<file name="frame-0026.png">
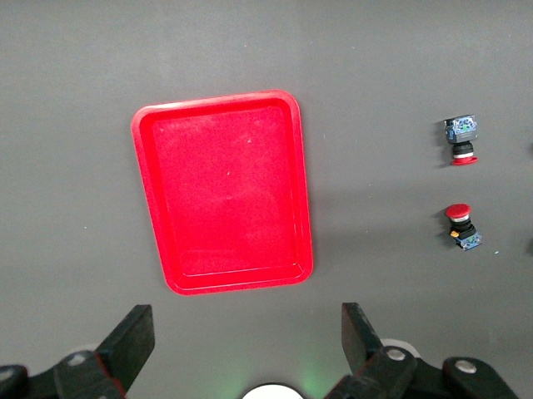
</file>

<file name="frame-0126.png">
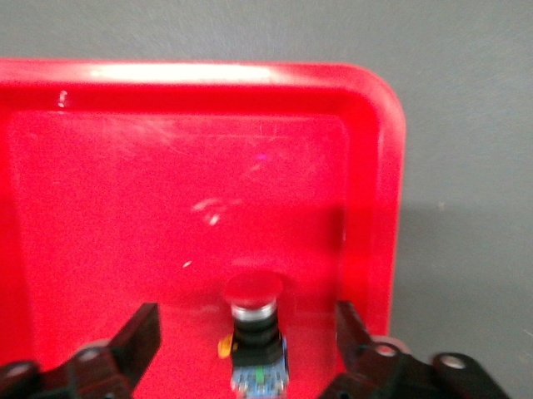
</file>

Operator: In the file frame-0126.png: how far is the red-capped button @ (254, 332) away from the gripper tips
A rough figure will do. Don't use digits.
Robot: four centimetres
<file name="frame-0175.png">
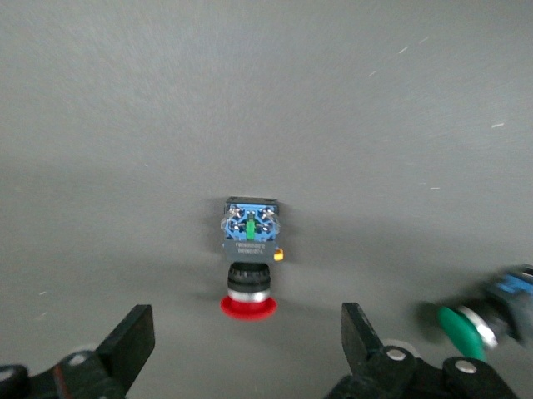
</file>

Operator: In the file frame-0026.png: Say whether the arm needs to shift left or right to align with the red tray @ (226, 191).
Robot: left
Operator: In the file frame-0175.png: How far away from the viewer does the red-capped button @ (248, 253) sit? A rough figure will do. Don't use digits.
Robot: twenty centimetres
